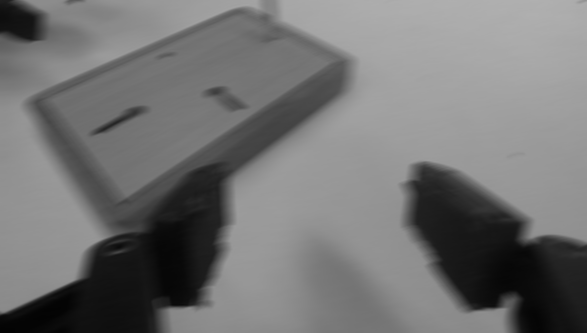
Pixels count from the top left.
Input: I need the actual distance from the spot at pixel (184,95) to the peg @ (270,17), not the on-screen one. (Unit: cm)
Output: 8.0 cm
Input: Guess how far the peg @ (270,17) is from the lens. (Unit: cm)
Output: 20.2 cm
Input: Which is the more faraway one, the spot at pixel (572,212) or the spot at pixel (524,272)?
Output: the spot at pixel (572,212)
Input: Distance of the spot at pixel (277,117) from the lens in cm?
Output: 16.9 cm
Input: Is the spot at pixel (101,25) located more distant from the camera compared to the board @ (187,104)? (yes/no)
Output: yes
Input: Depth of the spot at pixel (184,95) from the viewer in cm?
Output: 17.9 cm
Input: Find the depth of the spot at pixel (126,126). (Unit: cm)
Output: 16.3 cm
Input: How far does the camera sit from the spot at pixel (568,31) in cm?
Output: 27.0 cm
